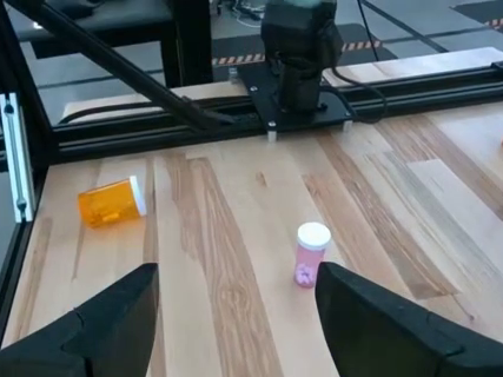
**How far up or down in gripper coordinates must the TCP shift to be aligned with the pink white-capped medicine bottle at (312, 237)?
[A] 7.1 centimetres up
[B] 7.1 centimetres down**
B

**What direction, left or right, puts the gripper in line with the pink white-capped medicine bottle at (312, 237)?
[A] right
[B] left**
A

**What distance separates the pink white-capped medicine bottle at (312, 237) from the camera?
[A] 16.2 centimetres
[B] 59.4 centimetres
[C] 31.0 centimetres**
C

